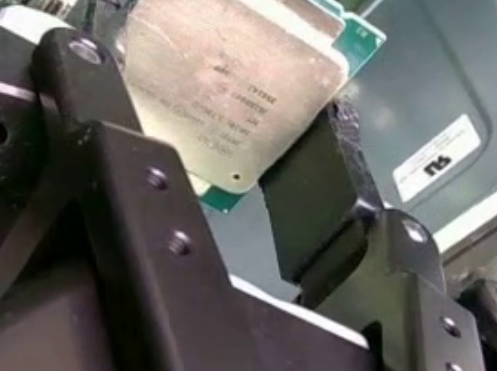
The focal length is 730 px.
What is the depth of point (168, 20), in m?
0.137
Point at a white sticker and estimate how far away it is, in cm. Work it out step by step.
Position in the image: (417, 173)
Endpoints: (397, 190), (473, 129)
Span in pixels = √((473 - 397)² + (190 - 129)²) = 97 px
Actual span ≈ 3.0 cm
Depth = focal length × actual span / span in pixels = 730 × 3.0 / 97 = 22.6 cm
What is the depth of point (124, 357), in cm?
7.4
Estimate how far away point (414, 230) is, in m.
0.130
